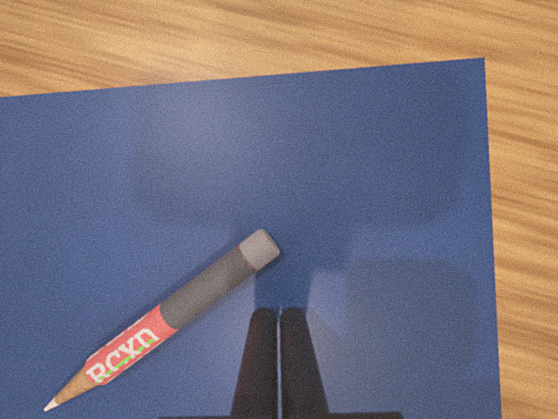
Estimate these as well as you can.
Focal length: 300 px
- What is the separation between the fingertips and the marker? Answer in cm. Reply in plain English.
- I estimate 4.5cm.
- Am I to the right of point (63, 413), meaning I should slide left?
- yep
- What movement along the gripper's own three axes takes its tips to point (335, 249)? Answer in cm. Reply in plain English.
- Point (335, 249) is 2.6cm right, 3.2cm up and 1.4cm forward.
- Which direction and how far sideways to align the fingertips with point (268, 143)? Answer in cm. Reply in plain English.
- Roughly 0.5cm left for point (268, 143).
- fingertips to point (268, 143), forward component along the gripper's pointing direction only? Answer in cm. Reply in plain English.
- About 1.6cm, forward only.
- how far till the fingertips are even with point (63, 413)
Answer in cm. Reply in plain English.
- Looks like 1.8cm.
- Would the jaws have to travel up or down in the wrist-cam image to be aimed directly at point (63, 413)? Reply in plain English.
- Should be down.
